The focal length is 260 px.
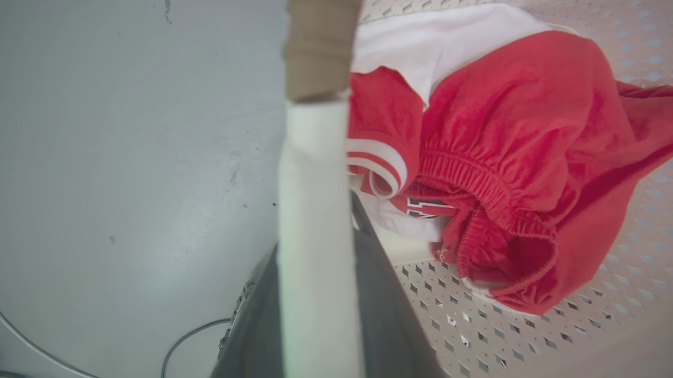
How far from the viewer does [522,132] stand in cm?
16.1

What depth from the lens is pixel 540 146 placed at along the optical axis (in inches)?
6.49

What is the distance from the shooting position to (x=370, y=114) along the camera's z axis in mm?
146

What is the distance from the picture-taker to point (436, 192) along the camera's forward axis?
185 millimetres

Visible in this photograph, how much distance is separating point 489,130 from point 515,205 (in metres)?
0.058

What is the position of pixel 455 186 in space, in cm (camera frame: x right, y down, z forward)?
(8.3, 0.5, 17.7)

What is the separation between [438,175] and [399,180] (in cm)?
4.2

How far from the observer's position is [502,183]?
0.552 ft

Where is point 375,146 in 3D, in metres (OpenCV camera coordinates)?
(0.022, -0.018, 0.140)

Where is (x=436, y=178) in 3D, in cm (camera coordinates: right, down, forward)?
(6.8, -0.1, 17.4)

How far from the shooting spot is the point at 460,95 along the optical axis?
0.168 metres

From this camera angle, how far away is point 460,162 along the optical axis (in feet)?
0.552

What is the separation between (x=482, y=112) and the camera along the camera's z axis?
0.556 ft

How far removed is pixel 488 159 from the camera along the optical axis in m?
0.166
